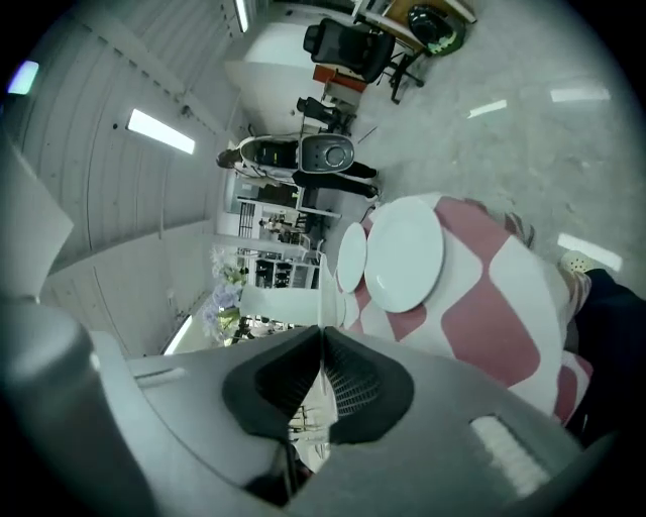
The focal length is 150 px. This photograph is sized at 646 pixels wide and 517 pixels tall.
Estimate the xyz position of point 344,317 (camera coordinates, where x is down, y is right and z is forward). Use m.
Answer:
(0.144, 0.049, 0.328)

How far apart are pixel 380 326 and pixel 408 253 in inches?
4.57

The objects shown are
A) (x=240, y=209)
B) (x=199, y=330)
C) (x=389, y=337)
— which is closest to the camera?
(x=389, y=337)

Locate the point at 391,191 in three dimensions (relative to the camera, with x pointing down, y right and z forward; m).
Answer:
(-0.560, 0.607, 1.240)

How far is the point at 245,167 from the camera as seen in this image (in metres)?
1.132

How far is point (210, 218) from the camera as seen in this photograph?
299.7cm

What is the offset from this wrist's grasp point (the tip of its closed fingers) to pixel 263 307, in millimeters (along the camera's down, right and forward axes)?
(62, -120, 198)

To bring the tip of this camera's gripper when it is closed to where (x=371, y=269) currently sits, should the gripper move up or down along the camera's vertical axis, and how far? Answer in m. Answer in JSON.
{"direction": "up", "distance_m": 0.029}

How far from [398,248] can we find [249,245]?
140.49 inches

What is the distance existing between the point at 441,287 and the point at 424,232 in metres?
0.061

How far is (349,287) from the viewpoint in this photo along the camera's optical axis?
31.4 centimetres

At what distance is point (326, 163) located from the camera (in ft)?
3.711

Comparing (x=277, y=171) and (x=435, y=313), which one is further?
(x=277, y=171)

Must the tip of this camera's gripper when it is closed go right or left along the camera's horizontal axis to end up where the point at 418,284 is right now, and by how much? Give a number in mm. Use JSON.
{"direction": "right", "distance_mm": 109}

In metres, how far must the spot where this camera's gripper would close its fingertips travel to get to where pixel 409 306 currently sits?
0.113

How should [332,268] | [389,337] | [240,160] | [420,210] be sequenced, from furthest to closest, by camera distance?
[332,268] → [240,160] → [389,337] → [420,210]

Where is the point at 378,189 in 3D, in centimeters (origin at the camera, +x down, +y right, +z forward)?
(-66.8, 56.7, 145.6)

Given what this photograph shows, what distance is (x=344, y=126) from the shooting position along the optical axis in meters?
2.530

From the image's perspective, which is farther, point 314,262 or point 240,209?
point 240,209

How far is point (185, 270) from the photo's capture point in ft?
8.034

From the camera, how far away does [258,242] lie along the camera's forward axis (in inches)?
129.42

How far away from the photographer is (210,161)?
2610 millimetres

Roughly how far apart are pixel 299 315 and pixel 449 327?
10.81 inches

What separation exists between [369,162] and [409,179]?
841 millimetres

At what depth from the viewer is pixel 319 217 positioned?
3217mm

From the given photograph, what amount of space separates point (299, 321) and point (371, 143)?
2.130m

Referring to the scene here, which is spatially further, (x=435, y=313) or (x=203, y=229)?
(x=203, y=229)
